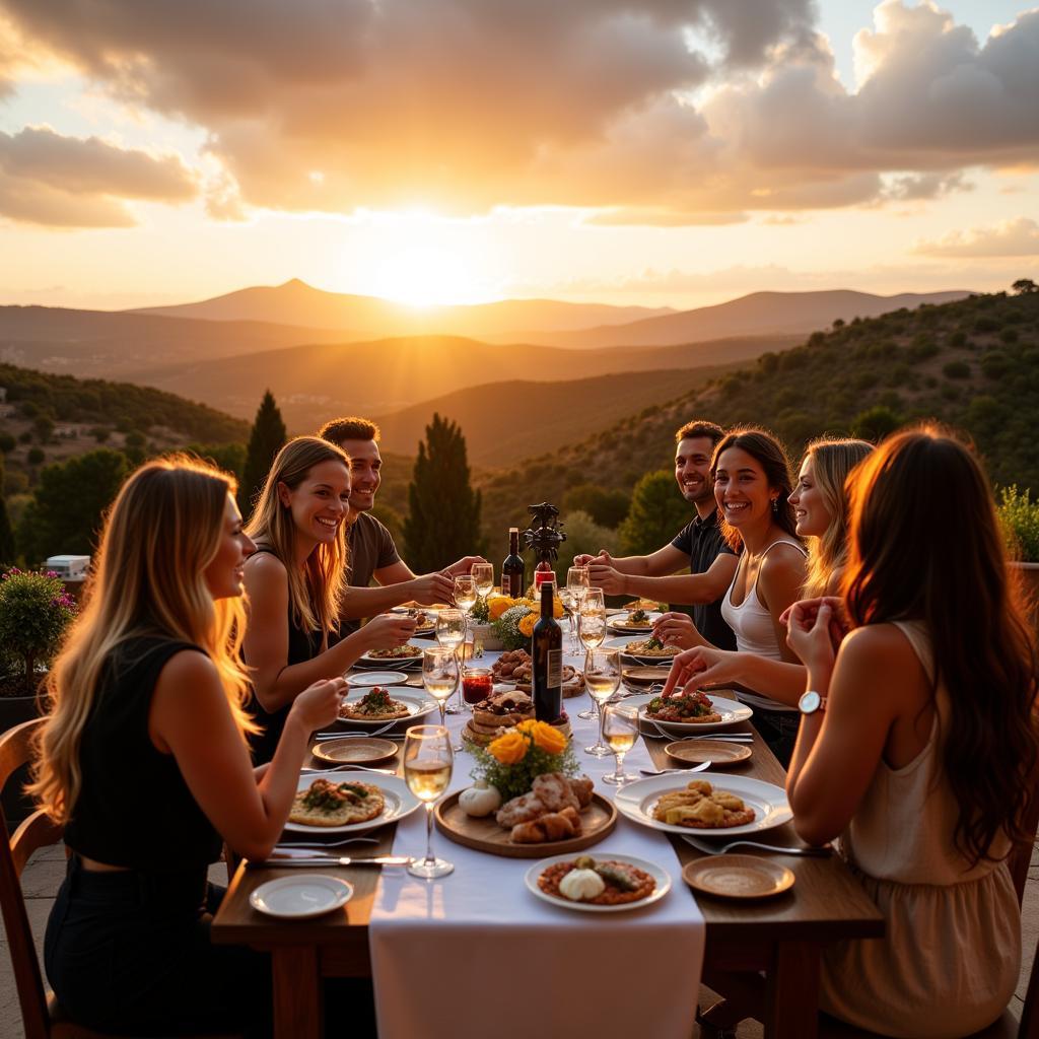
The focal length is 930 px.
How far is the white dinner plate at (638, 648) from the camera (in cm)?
377.5
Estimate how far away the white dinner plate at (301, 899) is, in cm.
165.7
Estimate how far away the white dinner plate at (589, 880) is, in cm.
168.1
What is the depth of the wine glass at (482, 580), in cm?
409.0
